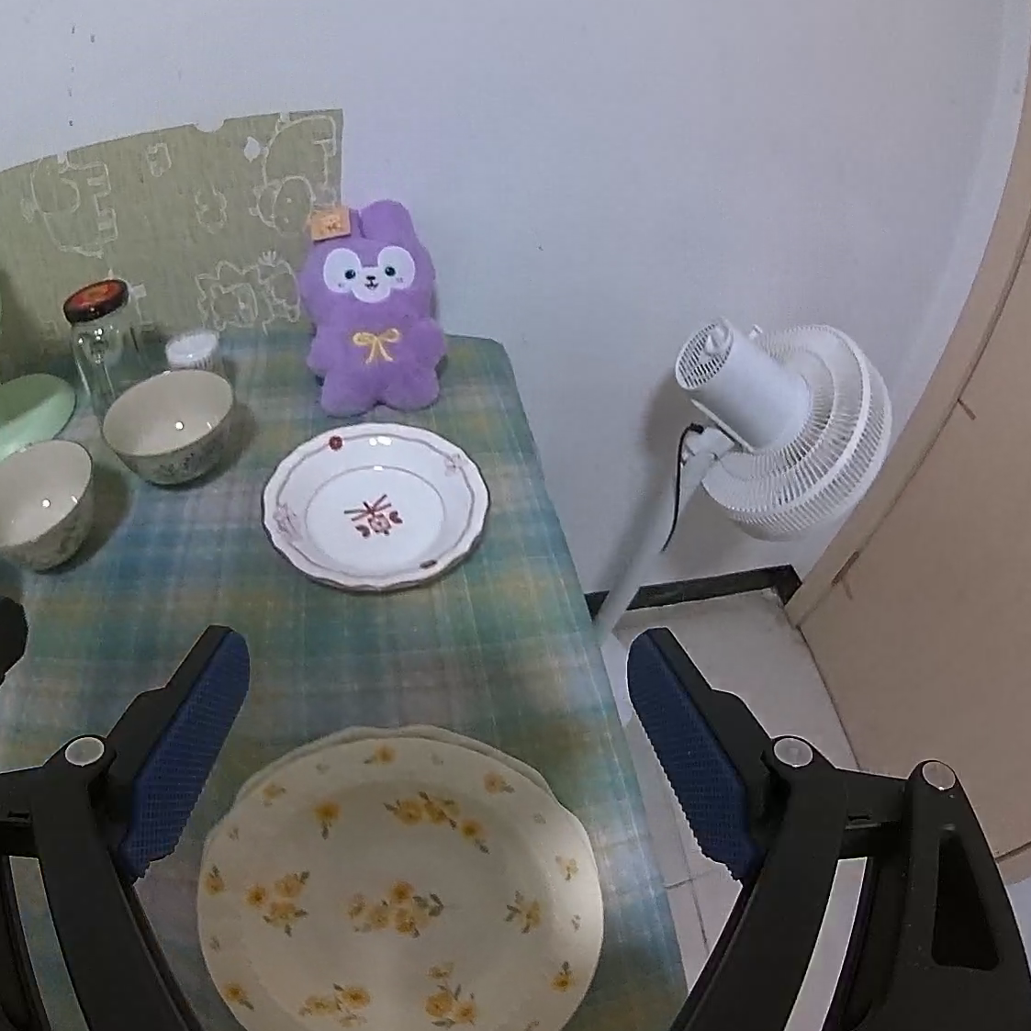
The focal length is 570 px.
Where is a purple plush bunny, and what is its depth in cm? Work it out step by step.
Position in the image: (366, 286)
Opposite edges: (309, 314), (432, 301)
Span in pixels = √((432 − 309)² + (314 − 301)²) = 124 px
Physical span ≈ 12.4 cm
Distance = focal length × physical span ÷ span in pixels = 570 × 12.4 ÷ 124 = 57.0 cm
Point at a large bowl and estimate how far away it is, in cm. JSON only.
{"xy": [167, 428], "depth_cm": 49.2}
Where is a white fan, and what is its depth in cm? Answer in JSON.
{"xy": [795, 440], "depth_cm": 56.7}
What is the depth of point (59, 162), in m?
0.45
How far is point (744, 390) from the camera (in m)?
0.55
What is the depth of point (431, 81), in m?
0.47
